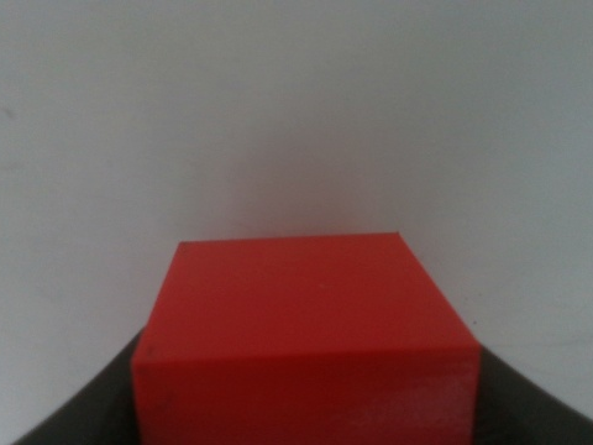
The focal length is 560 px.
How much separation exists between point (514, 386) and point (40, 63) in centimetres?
11.5

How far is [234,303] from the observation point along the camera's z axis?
0.10 meters

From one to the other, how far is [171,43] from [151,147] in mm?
24

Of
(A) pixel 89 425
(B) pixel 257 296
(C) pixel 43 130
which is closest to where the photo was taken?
(A) pixel 89 425

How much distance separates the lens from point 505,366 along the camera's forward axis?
96 millimetres

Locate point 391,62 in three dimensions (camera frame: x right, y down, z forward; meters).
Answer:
(0.023, -0.039, 0.137)

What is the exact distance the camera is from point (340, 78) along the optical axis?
0.14 metres

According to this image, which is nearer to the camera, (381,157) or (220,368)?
(220,368)

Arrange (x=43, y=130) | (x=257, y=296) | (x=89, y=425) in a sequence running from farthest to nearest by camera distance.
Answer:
1. (x=43, y=130)
2. (x=257, y=296)
3. (x=89, y=425)

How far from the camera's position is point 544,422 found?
77mm

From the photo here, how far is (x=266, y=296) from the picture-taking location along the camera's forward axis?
0.338 feet

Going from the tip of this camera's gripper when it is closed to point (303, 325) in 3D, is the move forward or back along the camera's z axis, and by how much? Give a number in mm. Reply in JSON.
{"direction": "back", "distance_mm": 28}

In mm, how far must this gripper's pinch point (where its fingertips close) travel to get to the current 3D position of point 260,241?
31

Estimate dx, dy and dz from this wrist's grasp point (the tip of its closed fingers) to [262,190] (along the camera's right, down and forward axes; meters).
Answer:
(-0.010, -0.039, 0.019)

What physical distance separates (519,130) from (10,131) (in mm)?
123

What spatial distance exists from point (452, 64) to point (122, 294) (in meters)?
0.10

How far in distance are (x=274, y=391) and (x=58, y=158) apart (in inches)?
3.19

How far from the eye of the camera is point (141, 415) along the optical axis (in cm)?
8.4

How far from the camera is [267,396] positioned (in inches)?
3.31

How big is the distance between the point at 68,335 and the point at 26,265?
0.02 metres

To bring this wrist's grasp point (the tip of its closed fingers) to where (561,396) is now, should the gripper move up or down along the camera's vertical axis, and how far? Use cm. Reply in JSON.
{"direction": "down", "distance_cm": 2.0}

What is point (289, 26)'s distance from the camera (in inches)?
5.13

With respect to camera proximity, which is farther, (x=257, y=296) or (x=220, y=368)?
(x=257, y=296)

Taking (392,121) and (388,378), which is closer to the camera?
(388,378)

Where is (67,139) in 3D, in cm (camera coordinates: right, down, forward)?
(-5.3, -1.9, 13.0)

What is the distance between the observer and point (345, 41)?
13.4 cm

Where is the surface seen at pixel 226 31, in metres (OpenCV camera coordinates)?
(-0.016, -0.043, 0.126)
